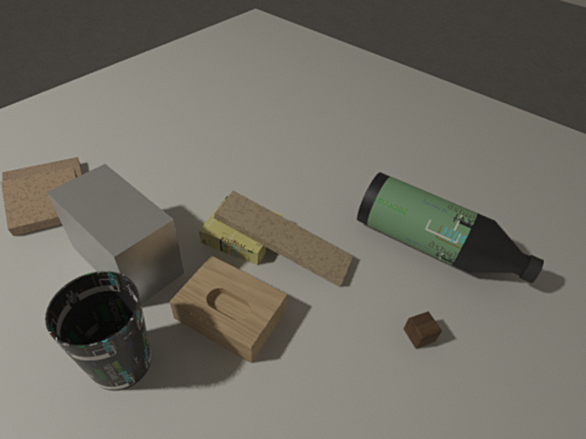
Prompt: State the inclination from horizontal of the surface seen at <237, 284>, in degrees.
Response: 0

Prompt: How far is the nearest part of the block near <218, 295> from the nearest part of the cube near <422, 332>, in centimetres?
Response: 12.8

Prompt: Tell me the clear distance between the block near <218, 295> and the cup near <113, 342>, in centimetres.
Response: 3.4

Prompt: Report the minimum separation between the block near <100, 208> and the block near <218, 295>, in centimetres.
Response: 2.8

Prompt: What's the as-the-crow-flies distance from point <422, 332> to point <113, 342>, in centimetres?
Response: 28.9

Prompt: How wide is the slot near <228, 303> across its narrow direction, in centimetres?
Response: 2.5

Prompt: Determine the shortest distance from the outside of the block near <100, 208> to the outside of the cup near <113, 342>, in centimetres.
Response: 2.4

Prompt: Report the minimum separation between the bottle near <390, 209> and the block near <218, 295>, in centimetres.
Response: 15.0

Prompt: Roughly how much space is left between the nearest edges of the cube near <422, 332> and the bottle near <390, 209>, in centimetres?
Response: 7.9

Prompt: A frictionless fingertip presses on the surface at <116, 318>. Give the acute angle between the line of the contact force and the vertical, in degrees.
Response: 85

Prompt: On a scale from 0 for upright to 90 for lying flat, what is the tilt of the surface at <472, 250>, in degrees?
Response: 29

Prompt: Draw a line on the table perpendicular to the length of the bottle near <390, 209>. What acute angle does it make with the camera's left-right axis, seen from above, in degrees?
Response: 63

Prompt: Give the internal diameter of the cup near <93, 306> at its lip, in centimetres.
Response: 6.7

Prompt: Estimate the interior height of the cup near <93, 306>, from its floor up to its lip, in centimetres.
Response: 9.8

